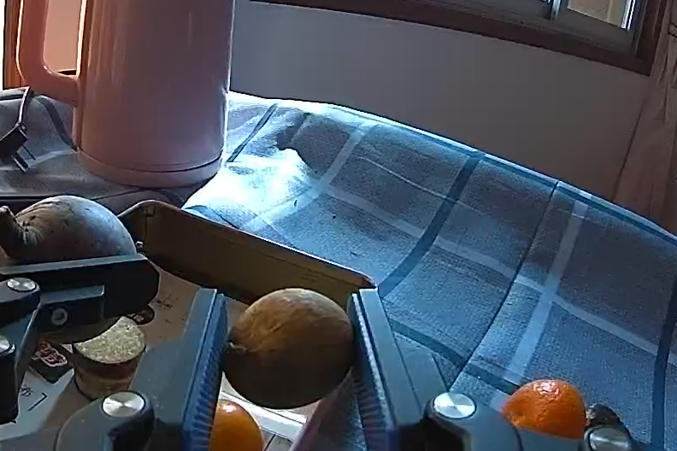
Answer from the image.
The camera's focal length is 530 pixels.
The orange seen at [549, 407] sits 7.8 inches from the camera.
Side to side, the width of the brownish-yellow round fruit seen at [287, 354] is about 1.0 inches.
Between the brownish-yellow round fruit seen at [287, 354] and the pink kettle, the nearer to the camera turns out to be the brownish-yellow round fruit.
